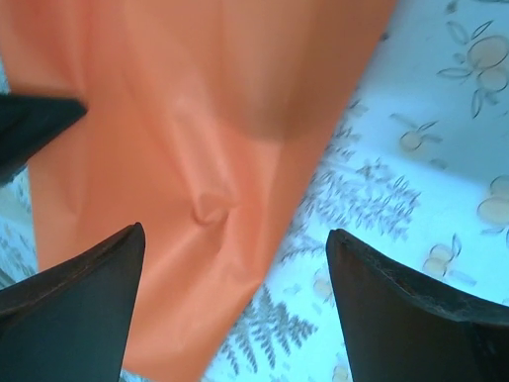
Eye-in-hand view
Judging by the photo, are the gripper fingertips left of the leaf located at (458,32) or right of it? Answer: Left
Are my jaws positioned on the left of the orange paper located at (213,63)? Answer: No
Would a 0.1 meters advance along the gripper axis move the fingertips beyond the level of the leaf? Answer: Yes
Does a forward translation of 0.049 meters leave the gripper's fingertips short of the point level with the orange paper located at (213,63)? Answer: Yes
